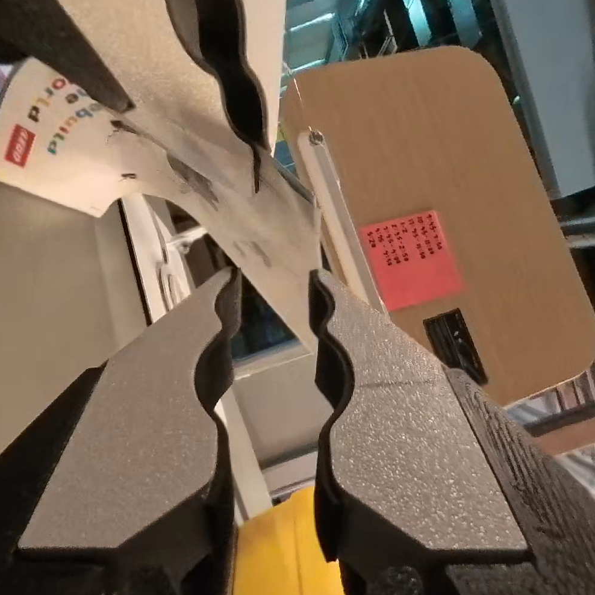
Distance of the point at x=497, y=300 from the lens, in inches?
17.6 inches
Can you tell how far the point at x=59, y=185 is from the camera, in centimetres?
23.9 centimetres
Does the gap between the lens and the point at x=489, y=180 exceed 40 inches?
no
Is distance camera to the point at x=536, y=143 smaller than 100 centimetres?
no
